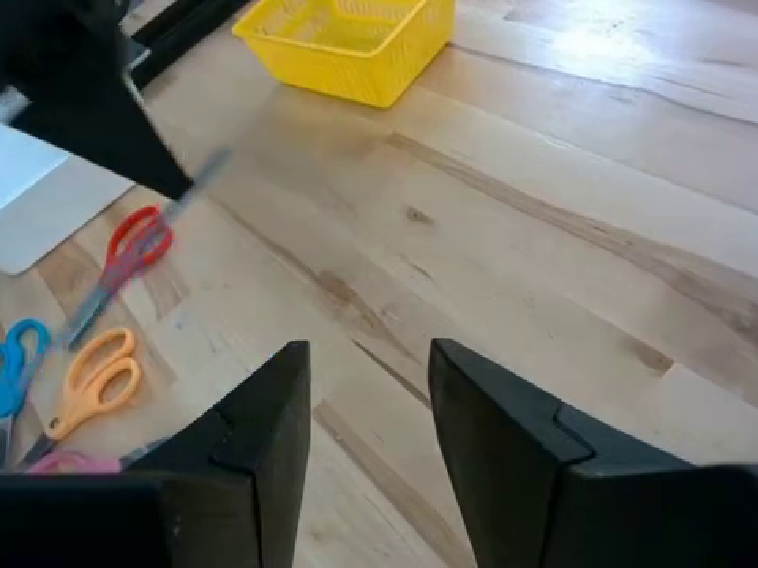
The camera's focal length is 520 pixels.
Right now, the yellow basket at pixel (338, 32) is 419 millimeters from the gripper tips.
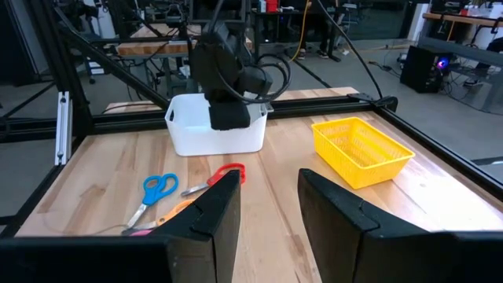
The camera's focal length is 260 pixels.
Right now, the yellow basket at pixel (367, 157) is 443 millimeters from the gripper tips.
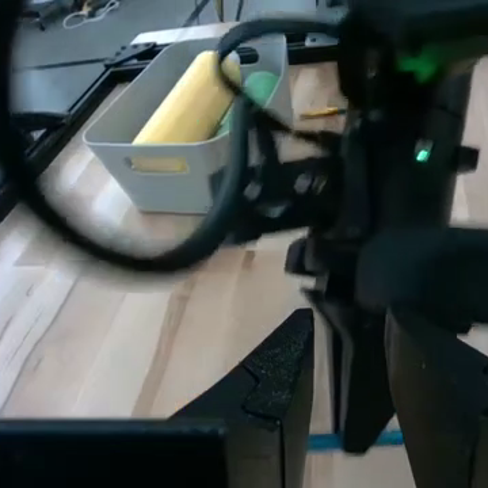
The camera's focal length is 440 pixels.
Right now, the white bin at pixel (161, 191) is 311 millimeters from the gripper tips.
